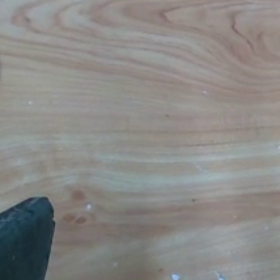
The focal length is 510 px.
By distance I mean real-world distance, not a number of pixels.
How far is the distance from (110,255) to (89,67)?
9.3 centimetres

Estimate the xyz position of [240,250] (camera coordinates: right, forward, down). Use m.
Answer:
(0.049, 0.244, 0.054)

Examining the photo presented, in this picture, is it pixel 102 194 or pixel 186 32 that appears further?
pixel 186 32

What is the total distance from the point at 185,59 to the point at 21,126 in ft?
0.299

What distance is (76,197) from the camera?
0.238 metres

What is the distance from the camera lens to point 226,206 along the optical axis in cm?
25.0

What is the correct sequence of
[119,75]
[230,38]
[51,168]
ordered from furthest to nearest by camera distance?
1. [230,38]
2. [119,75]
3. [51,168]

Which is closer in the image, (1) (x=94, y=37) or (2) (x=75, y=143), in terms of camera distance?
(2) (x=75, y=143)

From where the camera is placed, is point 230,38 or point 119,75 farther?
point 230,38

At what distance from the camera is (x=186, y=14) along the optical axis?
0.282 metres

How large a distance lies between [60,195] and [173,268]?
6.1cm

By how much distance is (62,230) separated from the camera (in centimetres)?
23.1

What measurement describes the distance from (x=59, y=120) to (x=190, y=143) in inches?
2.55

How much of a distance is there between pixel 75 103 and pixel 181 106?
0.175ft

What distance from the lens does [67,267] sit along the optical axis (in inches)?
8.93

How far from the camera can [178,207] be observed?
245 mm

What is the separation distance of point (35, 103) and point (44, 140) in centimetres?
1.9

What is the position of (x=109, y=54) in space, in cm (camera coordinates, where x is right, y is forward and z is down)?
(-1.5, 26.5, -4.3)

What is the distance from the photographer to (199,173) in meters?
0.253

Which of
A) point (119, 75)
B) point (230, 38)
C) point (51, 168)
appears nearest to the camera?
point (51, 168)

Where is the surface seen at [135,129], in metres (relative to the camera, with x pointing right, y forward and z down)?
(-0.002, 0.254, -0.005)

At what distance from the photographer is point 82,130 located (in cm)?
24.9

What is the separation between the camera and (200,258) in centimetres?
23.9
